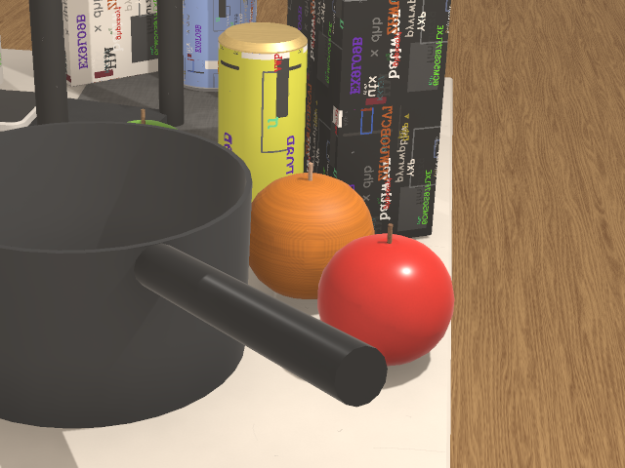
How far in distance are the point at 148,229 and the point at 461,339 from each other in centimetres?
179.2

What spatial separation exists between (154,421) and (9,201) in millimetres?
174

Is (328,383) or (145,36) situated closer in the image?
(328,383)

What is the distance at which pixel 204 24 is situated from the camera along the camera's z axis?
1005 mm

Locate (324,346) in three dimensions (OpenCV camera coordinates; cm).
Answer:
(0.4, 3.9, 42.5)

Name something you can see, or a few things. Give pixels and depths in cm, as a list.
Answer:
- can [263, 98]: 71.3 cm

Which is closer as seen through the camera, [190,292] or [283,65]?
[190,292]

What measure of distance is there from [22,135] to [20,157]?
0.043ft

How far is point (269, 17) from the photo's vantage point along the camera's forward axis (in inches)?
180.46

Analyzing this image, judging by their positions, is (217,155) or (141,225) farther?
(141,225)

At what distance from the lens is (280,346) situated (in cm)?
44.5

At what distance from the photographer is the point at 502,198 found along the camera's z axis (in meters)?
3.105

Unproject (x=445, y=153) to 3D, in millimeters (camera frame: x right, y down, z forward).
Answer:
(101, -61, 928)

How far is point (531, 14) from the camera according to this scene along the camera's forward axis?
4750 mm

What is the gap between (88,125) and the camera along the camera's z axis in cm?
69.2

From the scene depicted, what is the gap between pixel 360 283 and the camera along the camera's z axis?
61.3 cm

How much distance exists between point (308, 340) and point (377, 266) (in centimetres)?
18.6

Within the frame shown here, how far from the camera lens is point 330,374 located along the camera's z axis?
417 millimetres
